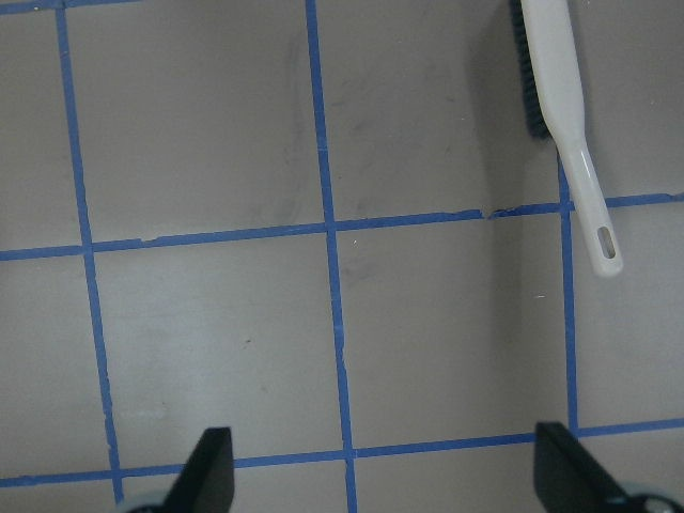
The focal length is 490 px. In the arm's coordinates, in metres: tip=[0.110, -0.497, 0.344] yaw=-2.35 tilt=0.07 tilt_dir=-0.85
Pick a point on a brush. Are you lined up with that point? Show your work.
Brush: pixel (542, 29)
Going straight down, the gripper lands at: (356, 303)
Error right in the picture ≈ 0.171 m
Error up in the picture ≈ 0.251 m
Picture right, in the arm's axes = (cos(yaw), sin(yaw)) = (cos(-2.35), sin(-2.35)) = (-0.703, -0.711)
Picture up, in the arm's axes = (-sin(yaw), cos(yaw)) = (0.711, -0.703)
Move = error right × picture right + error up × picture up = 0.171 × (-0.703, -0.711) + 0.251 × (0.711, -0.703) = (0.058, -0.298) m
Target = tip + move = (0.110, -0.497) + (0.058, -0.298) = (0.168, -0.795) m
Length of the move = √(0.058² + (-0.298)²) = 0.304 m
Lined up (within 0.02 m)? 0.304 ≥ 0.02, so no
